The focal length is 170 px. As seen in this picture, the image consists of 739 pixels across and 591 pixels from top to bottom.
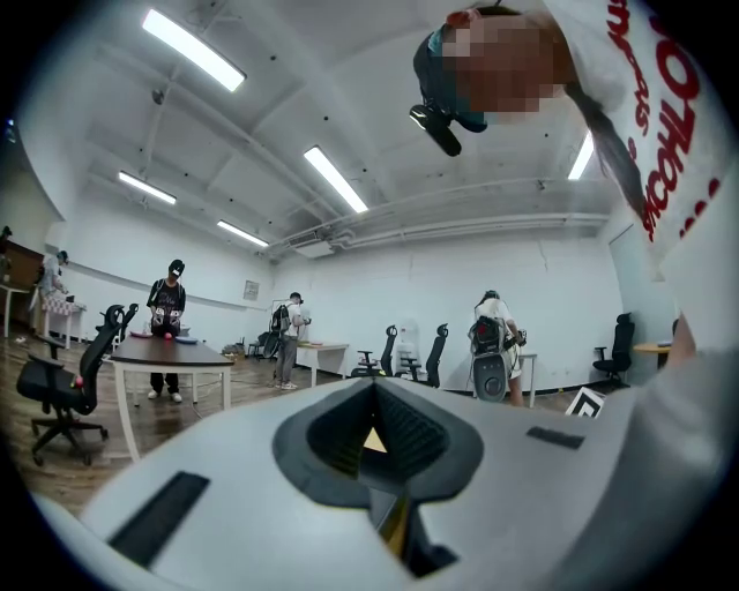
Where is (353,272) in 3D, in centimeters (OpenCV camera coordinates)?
(-36.2, -46.4, 381.5)

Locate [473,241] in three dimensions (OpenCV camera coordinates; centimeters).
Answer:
(191.1, -96.2, 286.3)

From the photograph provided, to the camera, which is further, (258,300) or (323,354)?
(258,300)

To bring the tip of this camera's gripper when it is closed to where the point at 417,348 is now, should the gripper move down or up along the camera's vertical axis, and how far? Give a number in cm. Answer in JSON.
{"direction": "down", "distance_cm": 89.2}

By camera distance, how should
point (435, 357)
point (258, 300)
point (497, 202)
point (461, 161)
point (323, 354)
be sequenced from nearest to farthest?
1. point (435, 357)
2. point (461, 161)
3. point (497, 202)
4. point (323, 354)
5. point (258, 300)

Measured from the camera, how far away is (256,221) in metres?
3.42

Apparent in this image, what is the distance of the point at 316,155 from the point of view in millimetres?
1537

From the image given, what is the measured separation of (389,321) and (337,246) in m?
2.07

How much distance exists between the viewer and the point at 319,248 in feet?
12.60

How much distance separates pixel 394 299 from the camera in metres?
3.31

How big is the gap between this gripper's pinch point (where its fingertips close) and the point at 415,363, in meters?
2.72

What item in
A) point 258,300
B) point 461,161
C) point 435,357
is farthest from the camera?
point 258,300

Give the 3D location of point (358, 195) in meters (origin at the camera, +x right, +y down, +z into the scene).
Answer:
(-0.162, -1.356, 2.207)

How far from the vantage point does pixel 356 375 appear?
2277mm

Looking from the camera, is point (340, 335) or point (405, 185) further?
point (340, 335)

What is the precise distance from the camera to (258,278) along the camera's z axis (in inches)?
182.09

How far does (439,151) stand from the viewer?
2200 mm

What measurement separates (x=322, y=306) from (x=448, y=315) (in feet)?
8.95

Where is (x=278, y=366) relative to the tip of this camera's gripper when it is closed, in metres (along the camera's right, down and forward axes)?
(-1.520, 1.152, 2.456)

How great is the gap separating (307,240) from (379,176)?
1.97 m

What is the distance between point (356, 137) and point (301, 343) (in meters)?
3.46

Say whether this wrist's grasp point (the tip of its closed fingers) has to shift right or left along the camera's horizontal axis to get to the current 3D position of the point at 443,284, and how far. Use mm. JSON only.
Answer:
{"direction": "right", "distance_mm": 1307}

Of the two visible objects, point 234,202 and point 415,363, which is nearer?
point 415,363

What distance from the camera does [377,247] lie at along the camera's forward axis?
12.149 ft

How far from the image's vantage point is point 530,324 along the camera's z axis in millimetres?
2212

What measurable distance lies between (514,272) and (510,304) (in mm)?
549

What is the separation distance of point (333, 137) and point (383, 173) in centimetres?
103.8
